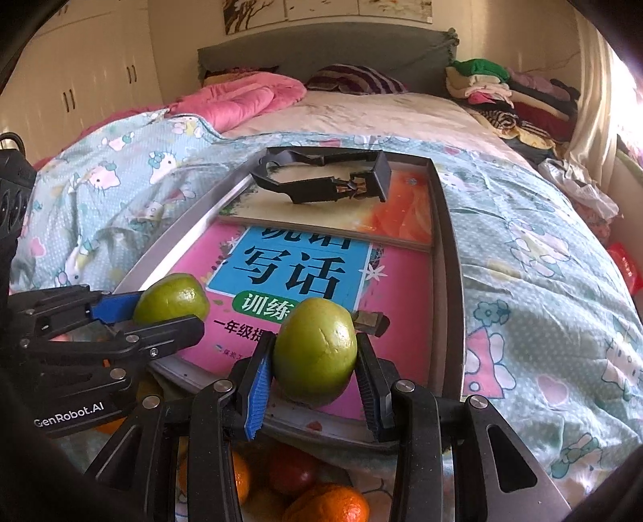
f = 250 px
Prompt: Could you tell me whether the green fruit at x=316, y=347 would fit into a gap 6.1 centimetres wide?
Response: yes

Prompt: Let me know the depth of the tray. I need it in cm. Round it. Digits only.
Response: 21

Prompt: So how far away from us is the red fruit at x=293, y=470 in this picture? I need it in cm. Round it. Digits only.
Response: 9

